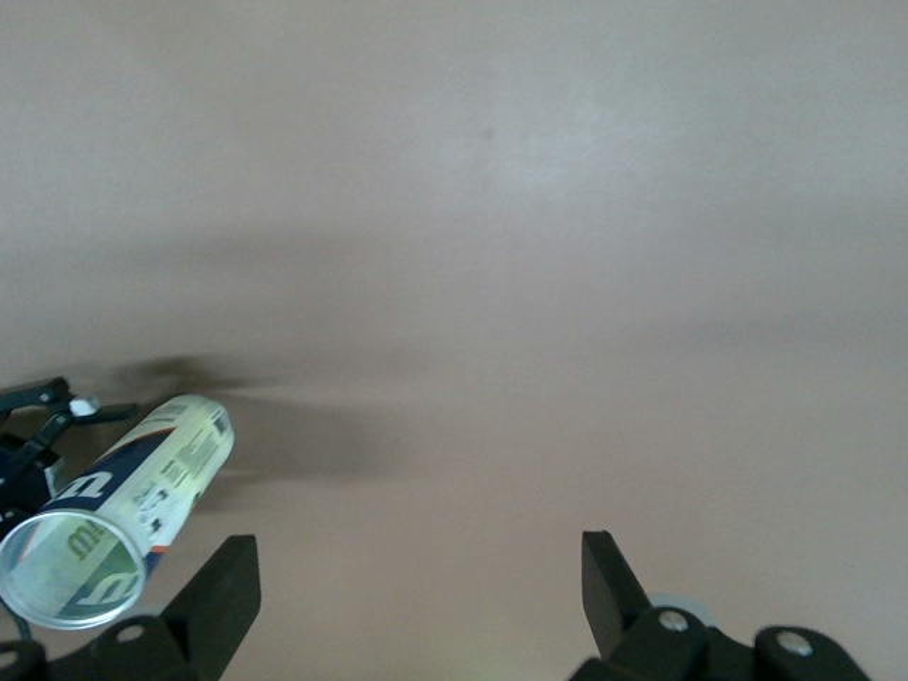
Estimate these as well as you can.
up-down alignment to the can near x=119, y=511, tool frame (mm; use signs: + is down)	57
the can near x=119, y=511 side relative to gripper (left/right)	left
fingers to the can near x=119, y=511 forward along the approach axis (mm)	152
